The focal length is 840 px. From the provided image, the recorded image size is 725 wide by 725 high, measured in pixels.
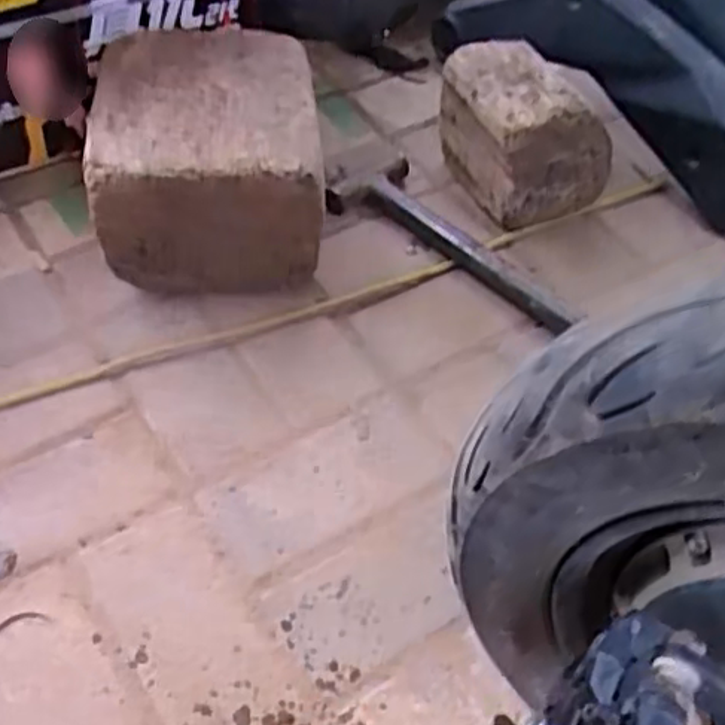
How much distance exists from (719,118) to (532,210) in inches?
6.96

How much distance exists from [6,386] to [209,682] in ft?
1.000

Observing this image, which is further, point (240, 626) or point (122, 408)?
point (122, 408)

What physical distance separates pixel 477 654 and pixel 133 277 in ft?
1.368

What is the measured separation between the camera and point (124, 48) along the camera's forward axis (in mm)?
760

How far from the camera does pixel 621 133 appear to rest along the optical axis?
960mm

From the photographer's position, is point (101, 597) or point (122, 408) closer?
point (101, 597)

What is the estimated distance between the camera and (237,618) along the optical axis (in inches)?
22.95

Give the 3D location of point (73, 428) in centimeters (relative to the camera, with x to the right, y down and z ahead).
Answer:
(-23.5, 5.4, 67.0)

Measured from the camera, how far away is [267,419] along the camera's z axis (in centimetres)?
68.8

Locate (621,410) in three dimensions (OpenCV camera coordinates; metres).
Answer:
(0.092, 0.018, 0.308)

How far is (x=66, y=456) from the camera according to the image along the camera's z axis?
2.144 feet

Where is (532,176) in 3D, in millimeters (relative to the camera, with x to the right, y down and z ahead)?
(151, -166, 789)

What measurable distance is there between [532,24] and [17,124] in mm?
514

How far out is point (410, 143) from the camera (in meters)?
0.906

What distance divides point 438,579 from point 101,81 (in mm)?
501

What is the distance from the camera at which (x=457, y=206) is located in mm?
862

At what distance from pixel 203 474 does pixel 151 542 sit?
0.221ft

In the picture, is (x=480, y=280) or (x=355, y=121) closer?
(x=480, y=280)

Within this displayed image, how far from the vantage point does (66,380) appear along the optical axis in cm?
68.9

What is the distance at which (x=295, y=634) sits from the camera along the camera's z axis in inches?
22.75

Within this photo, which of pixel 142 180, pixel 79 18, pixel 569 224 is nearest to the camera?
pixel 142 180

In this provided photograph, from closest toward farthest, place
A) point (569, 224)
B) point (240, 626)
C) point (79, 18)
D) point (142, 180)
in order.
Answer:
point (240, 626) → point (142, 180) → point (79, 18) → point (569, 224)
